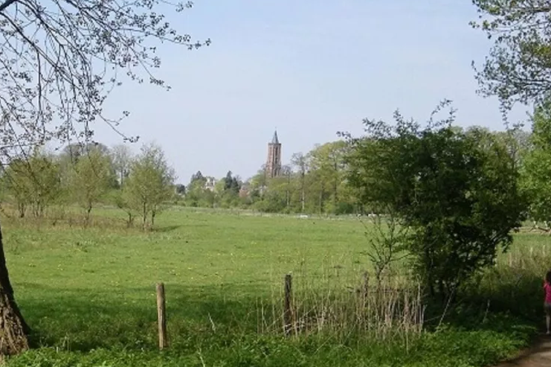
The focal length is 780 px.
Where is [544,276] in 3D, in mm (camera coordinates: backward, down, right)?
(-20243, 2337, 6693)

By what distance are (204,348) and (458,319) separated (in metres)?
6.24

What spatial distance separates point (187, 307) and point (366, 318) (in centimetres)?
418

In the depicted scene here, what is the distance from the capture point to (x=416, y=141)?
600 inches

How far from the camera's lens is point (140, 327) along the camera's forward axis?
36.8 feet

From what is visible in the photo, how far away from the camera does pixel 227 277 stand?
23753 millimetres

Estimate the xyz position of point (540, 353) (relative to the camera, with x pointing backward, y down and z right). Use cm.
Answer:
(-1313, 278, 428)

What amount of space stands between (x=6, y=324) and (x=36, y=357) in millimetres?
566

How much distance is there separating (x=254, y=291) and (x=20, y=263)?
1023 cm

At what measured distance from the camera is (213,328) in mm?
11088

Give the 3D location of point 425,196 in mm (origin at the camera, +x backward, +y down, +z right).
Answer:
(-15189, 260, 2829)

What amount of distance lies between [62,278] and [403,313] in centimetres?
1200

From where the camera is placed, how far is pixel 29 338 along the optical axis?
8758 millimetres

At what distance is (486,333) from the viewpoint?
13339mm

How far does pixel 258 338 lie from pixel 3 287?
3702 millimetres

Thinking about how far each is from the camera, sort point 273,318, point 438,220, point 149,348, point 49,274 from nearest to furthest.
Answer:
point 149,348 < point 273,318 < point 438,220 < point 49,274

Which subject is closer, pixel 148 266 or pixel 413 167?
pixel 413 167

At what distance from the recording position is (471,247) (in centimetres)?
1550

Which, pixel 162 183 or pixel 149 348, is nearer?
pixel 149 348

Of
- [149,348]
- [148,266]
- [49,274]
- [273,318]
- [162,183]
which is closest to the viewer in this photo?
[149,348]

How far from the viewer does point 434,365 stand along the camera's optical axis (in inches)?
416

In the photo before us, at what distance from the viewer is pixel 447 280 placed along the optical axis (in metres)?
15.6

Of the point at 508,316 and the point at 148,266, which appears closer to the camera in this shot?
the point at 508,316
